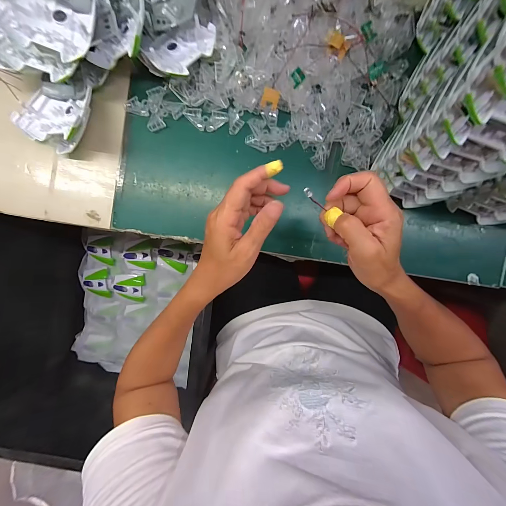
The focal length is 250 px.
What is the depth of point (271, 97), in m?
0.365
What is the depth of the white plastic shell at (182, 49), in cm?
34.7
